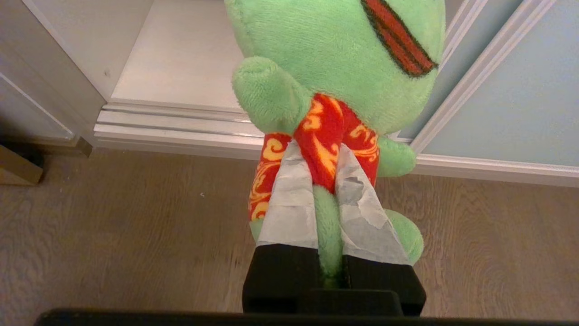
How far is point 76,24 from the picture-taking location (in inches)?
25.29

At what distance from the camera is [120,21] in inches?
31.01

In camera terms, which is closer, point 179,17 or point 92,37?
point 92,37

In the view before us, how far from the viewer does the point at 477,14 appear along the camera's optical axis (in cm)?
42.2

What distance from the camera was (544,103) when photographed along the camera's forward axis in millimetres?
546

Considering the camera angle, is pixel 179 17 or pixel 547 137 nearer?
pixel 547 137

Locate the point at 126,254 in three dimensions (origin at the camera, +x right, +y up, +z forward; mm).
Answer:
(-395, -214, 690)

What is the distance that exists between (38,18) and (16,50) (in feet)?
0.267

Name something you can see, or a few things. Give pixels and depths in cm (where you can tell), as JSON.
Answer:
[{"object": "frog", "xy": [334, 59]}, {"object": "floor", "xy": [113, 235], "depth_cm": 70.7}]

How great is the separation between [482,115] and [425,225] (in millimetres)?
316

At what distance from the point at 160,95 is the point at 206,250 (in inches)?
17.06

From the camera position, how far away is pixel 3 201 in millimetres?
730

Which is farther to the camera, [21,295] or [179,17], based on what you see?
[179,17]

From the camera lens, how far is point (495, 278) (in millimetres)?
715

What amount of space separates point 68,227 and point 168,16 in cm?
68.1

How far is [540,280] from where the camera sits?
71.5 centimetres

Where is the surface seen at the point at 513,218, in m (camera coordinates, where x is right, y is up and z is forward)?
(0.603, -0.146, 0.784)

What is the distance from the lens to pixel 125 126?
0.759 meters
